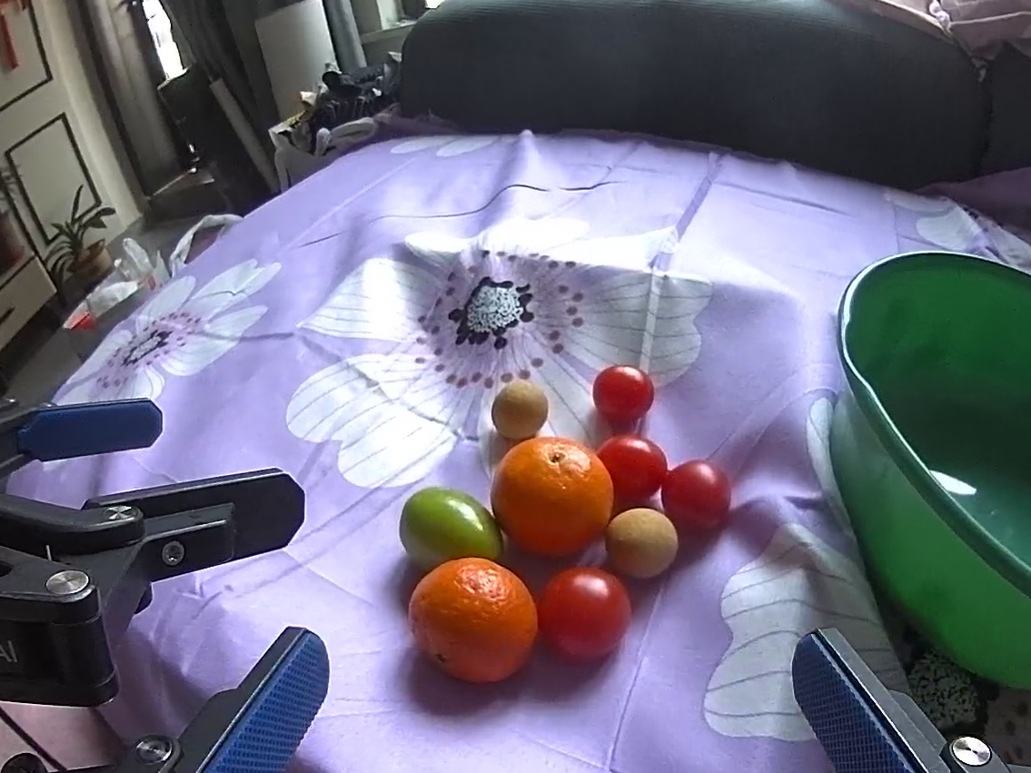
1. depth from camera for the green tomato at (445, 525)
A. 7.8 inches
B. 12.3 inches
A
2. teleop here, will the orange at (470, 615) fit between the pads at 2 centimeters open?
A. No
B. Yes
A
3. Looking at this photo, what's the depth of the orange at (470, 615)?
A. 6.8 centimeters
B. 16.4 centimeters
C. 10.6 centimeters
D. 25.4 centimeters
B
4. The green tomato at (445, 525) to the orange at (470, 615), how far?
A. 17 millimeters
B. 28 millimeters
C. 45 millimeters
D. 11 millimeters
C
